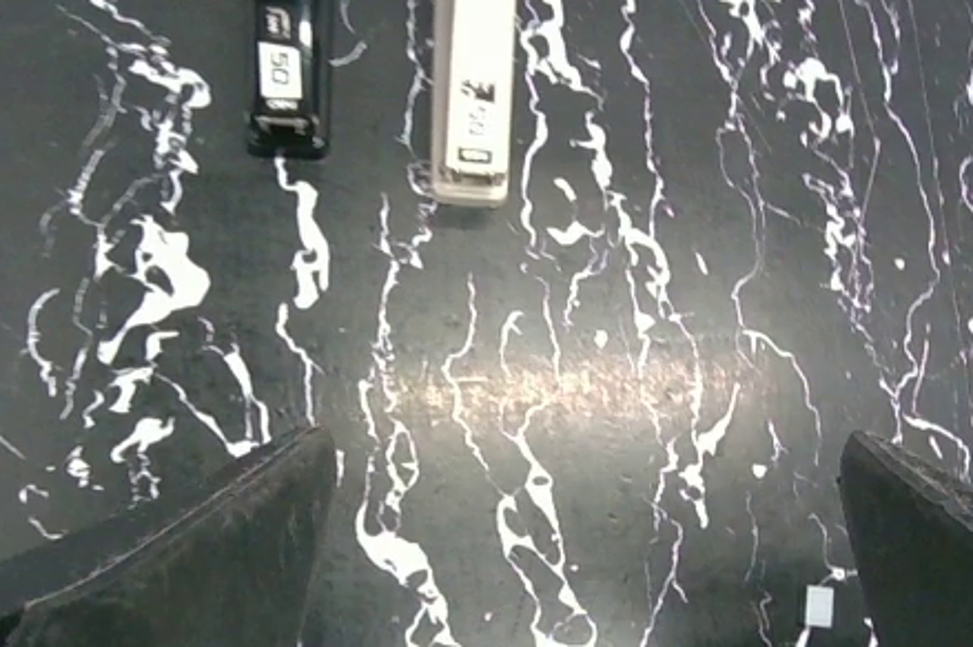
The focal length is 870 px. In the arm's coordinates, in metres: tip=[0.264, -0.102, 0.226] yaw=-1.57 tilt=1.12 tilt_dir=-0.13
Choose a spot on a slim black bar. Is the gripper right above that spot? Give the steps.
Slim black bar: pixel (287, 21)
Going straight down, the gripper lands at: (450, 507)
Offset right in the picture ≈ -0.074 m
Offset up in the picture ≈ 0.177 m
Picture right, in the arm's axes = (cos(yaw), sin(yaw)) = (cos(-1.57), sin(-1.57)) = (0.001, -1.000)
Picture up, in the arm's axes = (-sin(yaw), cos(yaw)) = (1.000, 0.001)
Move = offset right × picture right + offset up × picture up = -0.074 × (0.001, -1.000) + 0.177 × (1.000, 0.001) = (0.177, 0.074) m
New position = tip + move = (0.264, -0.102) + (0.177, 0.074) = (0.441, -0.028) m
Length of the move = √(0.177² + 0.074²) = 0.192 m
Lined up (within 0.02 m)? 0.192 ≥ 0.02, so no
